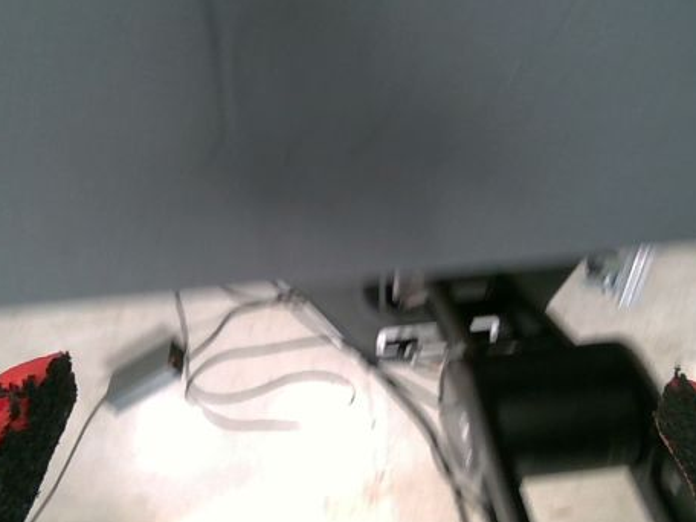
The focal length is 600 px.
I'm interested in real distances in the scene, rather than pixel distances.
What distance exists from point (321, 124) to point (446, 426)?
488mm

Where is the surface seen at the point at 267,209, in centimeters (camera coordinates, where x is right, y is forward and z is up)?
(-3.1, 22.8, 2.0)

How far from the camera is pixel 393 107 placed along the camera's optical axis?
209mm

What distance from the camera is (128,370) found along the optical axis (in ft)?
4.903

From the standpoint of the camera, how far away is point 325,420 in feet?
5.675

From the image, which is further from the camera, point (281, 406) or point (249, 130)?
point (281, 406)

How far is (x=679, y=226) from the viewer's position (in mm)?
255

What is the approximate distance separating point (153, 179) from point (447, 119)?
0.109 meters

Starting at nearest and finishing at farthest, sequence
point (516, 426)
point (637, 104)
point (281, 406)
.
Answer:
point (637, 104), point (516, 426), point (281, 406)

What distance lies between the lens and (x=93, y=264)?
0.233 metres

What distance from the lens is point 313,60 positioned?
7.69 inches

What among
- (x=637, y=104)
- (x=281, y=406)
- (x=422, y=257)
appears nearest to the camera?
(x=637, y=104)

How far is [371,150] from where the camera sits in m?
0.218

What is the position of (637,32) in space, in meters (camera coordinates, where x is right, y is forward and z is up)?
(0.097, 0.204, 0.077)

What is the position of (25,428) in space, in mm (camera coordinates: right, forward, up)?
(-43, 77, -22)

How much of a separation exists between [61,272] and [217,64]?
108 mm

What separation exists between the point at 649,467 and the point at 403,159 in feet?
1.481

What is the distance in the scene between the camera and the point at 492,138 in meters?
0.221

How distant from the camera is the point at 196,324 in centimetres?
146.6

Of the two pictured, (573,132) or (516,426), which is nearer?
(573,132)

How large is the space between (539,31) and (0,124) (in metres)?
0.185

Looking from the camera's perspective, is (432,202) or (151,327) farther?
(151,327)

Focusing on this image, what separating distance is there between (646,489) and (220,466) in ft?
4.895
